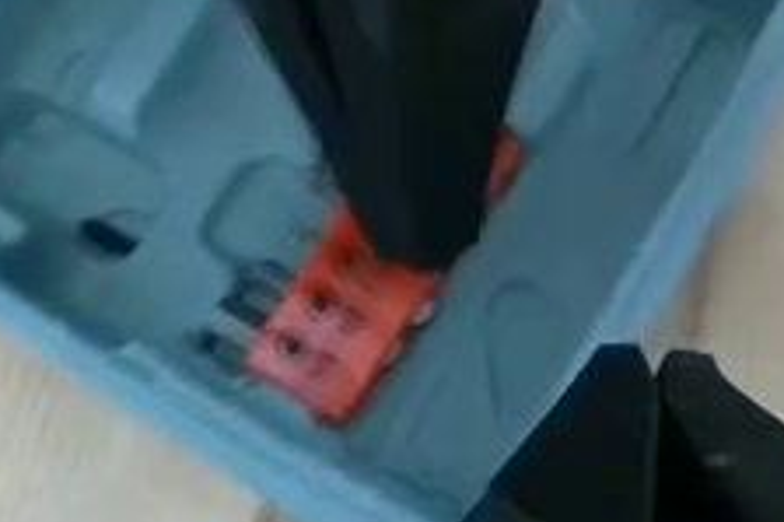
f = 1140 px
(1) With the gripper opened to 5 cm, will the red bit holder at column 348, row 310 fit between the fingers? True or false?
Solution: True
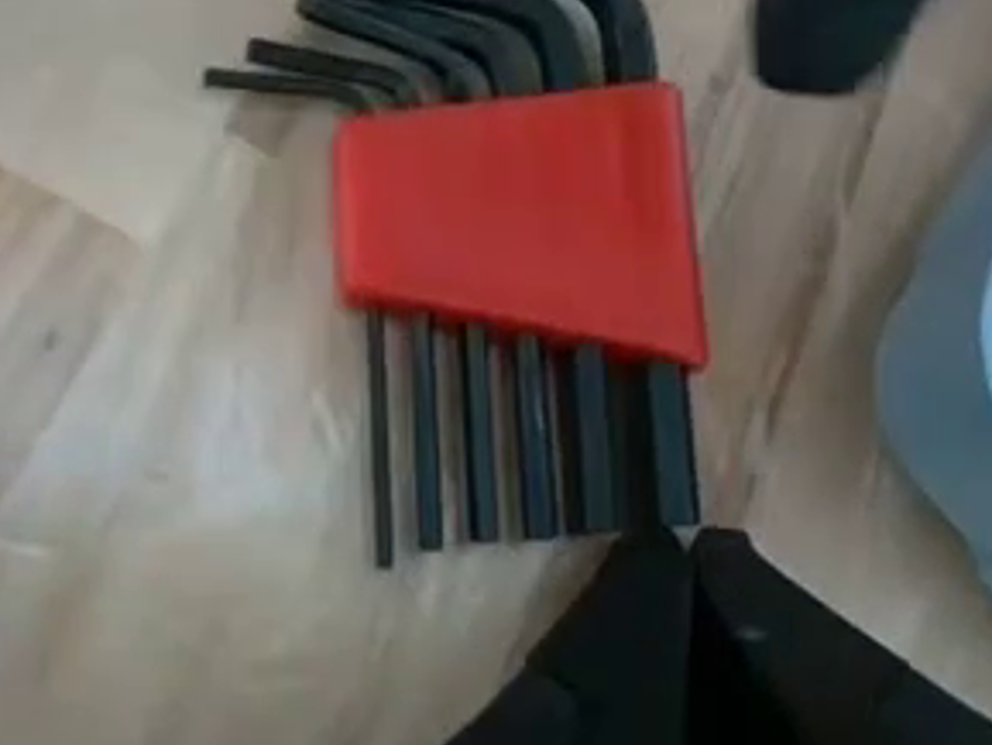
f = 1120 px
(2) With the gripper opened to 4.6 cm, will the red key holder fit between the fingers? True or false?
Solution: True
